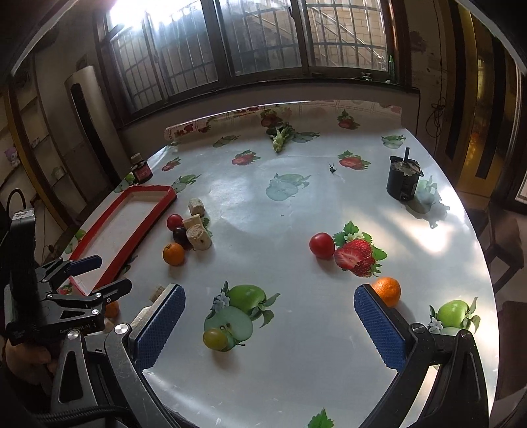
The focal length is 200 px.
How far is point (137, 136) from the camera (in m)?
1.645
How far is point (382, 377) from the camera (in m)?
0.137
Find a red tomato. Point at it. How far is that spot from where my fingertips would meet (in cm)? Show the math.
Where the fingertips would meet: pixel (270, 282), depth ≈ 12.9 cm
Red tomato: pixel (321, 244), depth ≈ 24.4 cm
Ahead = object depth − fingertip depth = 24.4 − 12.9 = 11.5 cm
Right of the fingertips ≈ 6.3 cm
Down from the fingertips ≈ -1.5 cm
Distance = √(ahead² + right² + down²) = √(11.5² + 6.3² + (-1.5)²) = 13.2 cm
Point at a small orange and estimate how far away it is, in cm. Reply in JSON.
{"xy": [387, 287], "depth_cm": 18.0}
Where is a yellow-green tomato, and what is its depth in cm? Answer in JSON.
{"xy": [214, 339], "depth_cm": 18.4}
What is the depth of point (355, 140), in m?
0.492
